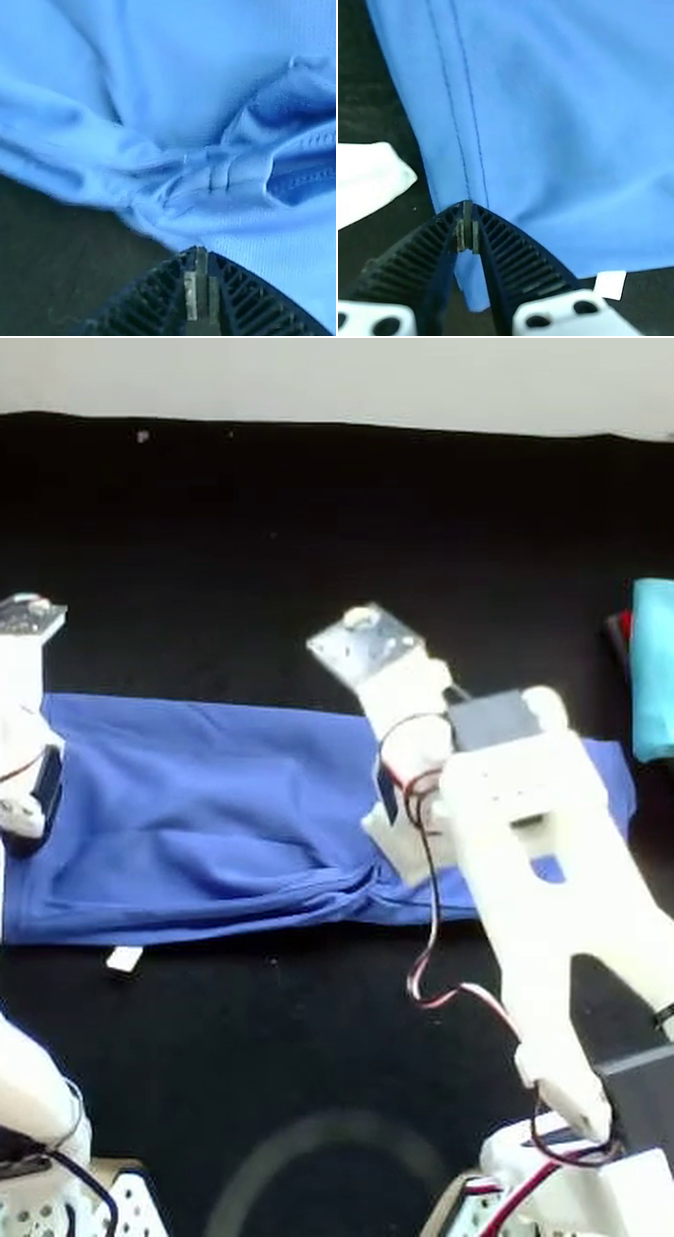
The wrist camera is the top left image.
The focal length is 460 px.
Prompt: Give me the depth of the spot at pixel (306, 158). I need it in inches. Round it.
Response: around 6 in

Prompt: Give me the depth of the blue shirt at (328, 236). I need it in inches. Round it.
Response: around 6 in

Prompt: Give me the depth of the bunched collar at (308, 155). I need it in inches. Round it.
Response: around 6 in

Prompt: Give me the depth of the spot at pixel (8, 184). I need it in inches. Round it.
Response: around 7 in

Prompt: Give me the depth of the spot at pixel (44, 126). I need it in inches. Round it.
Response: around 7 in

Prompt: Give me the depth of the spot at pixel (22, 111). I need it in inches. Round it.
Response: around 7 in

